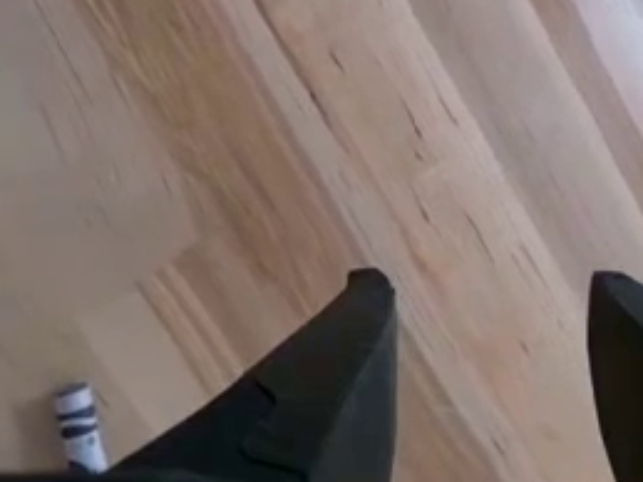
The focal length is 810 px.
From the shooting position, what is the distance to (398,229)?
252 mm

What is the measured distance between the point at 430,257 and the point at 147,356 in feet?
0.295

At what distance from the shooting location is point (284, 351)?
0.265 feet

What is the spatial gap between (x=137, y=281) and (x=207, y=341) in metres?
0.025

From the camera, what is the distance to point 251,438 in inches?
2.54

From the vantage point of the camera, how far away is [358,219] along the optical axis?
0.248 metres

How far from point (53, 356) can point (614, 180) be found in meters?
0.193

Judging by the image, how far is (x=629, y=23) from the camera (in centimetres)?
28.7

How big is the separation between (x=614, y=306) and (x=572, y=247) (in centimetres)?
19.4

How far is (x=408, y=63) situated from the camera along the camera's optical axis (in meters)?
0.254

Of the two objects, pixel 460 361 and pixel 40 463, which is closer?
pixel 40 463

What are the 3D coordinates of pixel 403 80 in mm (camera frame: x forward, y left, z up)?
(253, -26, 51)

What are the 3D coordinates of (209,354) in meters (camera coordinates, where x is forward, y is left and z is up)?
(0.231, 0.030, -0.030)

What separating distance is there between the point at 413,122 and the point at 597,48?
0.083 m

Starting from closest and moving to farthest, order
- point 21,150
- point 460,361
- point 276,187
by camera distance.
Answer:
point 21,150
point 276,187
point 460,361

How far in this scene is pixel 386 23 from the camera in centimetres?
25.1

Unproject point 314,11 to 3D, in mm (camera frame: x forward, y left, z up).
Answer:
(242, 2, 70)

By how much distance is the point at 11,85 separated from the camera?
213 mm

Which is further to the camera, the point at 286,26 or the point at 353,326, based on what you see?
the point at 286,26

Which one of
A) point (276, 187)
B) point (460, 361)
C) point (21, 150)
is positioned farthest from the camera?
point (460, 361)

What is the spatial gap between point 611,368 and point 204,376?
0.508 ft

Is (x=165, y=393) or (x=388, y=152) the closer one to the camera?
(x=165, y=393)

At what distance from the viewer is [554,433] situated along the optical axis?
27.3cm
